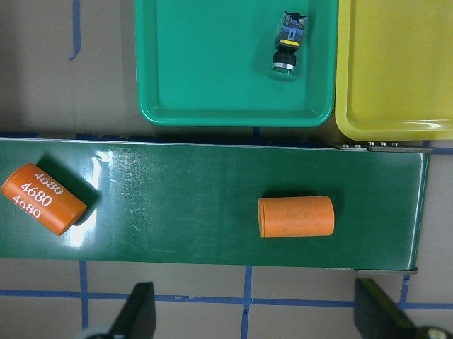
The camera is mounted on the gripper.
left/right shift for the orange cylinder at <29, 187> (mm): 239 left
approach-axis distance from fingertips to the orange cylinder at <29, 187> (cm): 21.7
